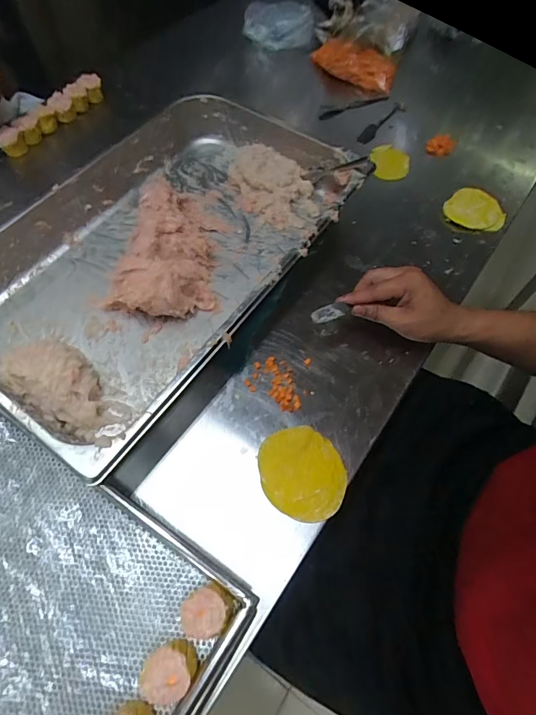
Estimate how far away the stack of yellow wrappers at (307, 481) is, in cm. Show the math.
Edges: (302, 426), (302, 523)
Actual span across the view ≈ 10.2 cm
Apparent span = 523 - 426 = 97 px
Focal length ≈ 400 px
Depth = focal length · actual span / apparent span = 400 · 10.2 / 97 = 42.1 cm
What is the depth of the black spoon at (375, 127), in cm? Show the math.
Edges: (359, 142), (402, 103)
Actual span across the view ≈ 10.5 cm
Apparent span = √((402 - 359)² + (142 - 103)²) = 58 px
Depth = focal length · actual span / apparent span = 400 · 10.5 / 58 = 72.4 cm
